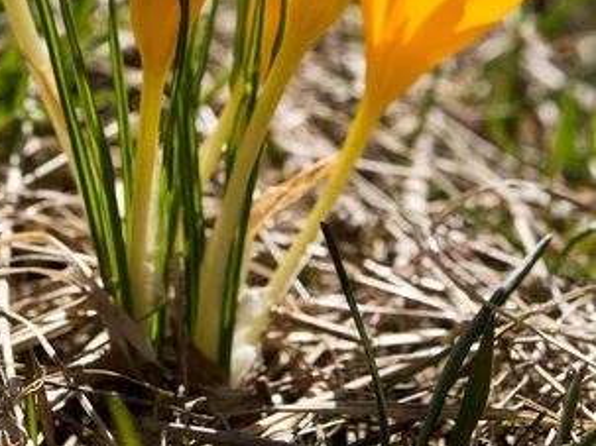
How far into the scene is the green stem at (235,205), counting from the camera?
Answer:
22.7 cm
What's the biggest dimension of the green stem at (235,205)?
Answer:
3.6 cm
